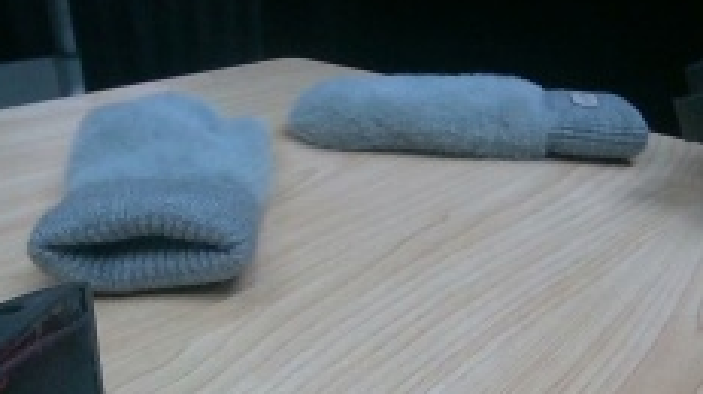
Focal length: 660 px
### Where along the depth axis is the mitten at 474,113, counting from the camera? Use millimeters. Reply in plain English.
The estimated depth of the mitten at 474,113 from the camera is 397 millimeters.

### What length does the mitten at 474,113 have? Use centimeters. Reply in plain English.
Physically, the mitten at 474,113 is about 21.6 centimeters in length.

